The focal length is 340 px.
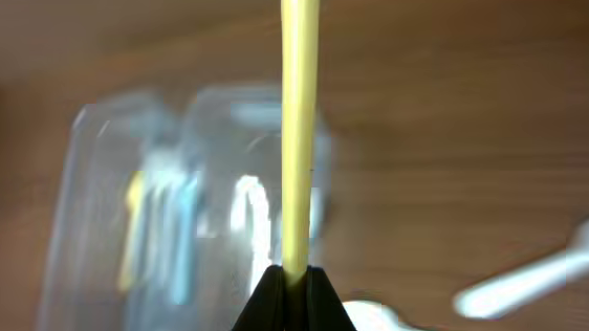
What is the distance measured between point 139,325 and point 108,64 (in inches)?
16.97

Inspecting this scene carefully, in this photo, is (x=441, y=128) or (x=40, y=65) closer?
(x=441, y=128)

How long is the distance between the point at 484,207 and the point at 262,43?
13.21 inches

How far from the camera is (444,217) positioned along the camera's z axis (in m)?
0.320

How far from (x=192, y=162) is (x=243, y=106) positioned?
10.3 cm

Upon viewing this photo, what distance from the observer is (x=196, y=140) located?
0.462 m

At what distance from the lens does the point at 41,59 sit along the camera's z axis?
2.015 feet

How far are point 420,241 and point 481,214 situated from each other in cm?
5.9

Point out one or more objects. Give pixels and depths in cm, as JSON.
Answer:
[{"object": "yellow spoon", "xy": [298, 127], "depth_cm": 7.5}]

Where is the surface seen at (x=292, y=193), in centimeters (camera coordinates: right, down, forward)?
(0.0, 0.6, 8.0)

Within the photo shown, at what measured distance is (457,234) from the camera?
0.312 meters

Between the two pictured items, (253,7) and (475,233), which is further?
(253,7)

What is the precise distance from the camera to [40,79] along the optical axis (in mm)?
664

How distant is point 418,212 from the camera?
1.082 feet

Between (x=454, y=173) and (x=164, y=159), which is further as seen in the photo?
(x=164, y=159)

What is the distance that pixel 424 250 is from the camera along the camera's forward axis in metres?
0.319

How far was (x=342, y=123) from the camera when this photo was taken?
0.384 m

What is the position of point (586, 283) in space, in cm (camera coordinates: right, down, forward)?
(23.1, 9.3, 26.8)
